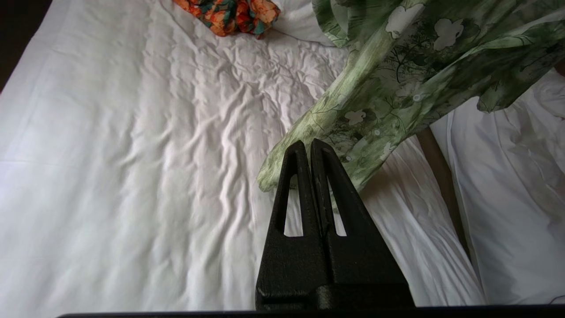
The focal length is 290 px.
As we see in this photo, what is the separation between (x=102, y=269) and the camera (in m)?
0.445

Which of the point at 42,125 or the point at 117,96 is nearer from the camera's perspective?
the point at 42,125

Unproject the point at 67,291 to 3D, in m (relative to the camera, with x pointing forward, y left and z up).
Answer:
(0.413, 0.316, -0.190)

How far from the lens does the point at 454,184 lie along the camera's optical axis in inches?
57.10

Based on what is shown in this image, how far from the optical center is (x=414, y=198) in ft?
2.796

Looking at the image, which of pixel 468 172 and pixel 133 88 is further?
pixel 468 172

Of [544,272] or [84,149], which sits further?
[544,272]

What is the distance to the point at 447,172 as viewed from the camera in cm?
150.8

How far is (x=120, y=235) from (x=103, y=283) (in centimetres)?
7.8

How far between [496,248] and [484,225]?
0.107m

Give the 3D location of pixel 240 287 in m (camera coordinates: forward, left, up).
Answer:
(0.520, 0.078, -0.230)

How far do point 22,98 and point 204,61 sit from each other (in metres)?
0.414

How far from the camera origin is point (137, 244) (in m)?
0.486

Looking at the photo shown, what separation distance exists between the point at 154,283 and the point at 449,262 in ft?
2.411

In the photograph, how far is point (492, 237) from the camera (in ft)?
4.012

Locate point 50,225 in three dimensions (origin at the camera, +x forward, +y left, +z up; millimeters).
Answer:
(446, 369, -101)

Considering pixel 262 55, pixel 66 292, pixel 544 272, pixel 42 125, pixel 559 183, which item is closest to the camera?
pixel 66 292

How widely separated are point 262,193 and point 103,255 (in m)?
0.324

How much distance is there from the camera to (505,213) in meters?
1.201

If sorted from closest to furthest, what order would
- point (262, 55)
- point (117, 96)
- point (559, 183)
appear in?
1. point (117, 96)
2. point (262, 55)
3. point (559, 183)

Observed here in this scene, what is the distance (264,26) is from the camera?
919 mm

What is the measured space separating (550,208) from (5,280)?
1663 millimetres

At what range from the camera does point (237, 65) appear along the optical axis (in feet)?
2.814
